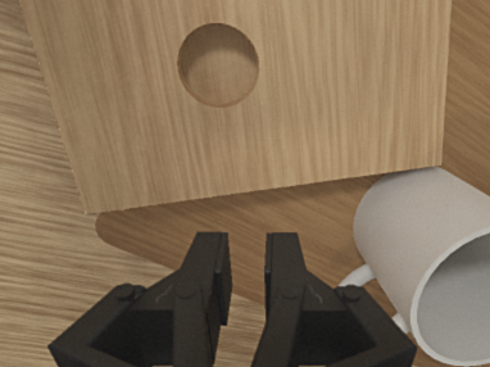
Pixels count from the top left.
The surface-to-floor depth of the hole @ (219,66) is 1.6 cm.
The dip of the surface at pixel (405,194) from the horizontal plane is 90 deg.
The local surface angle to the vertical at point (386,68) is 90 deg.
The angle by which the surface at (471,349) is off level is 90 deg.
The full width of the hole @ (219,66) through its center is 3.9 cm.
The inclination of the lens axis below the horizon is 70 deg.
